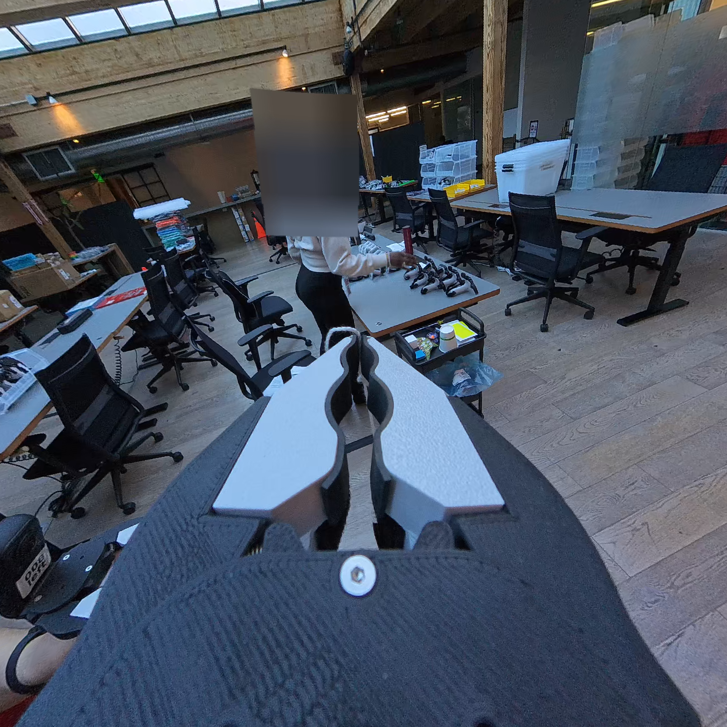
Range to point (4, 508)? Reply in plain English. The depth of point (4, 508) is 2.18 m.
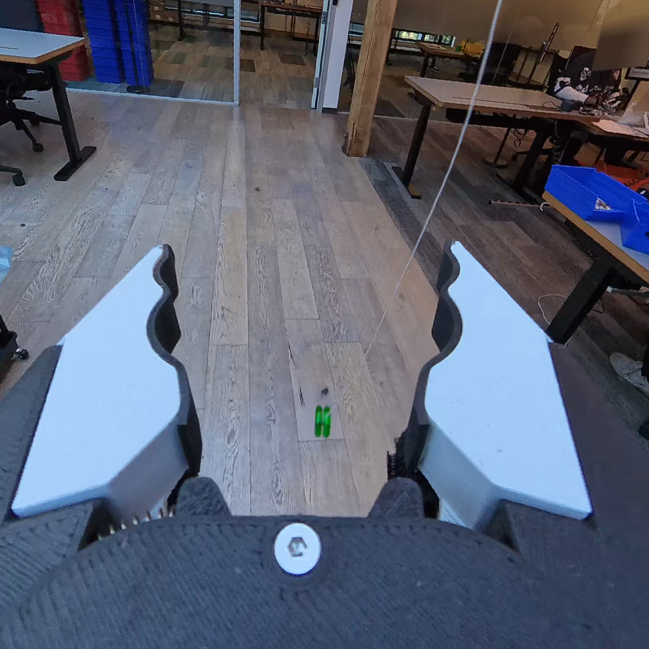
Range to point (324, 619)? Reply in plain English. The depth of point (324, 619) is 0.05 m.
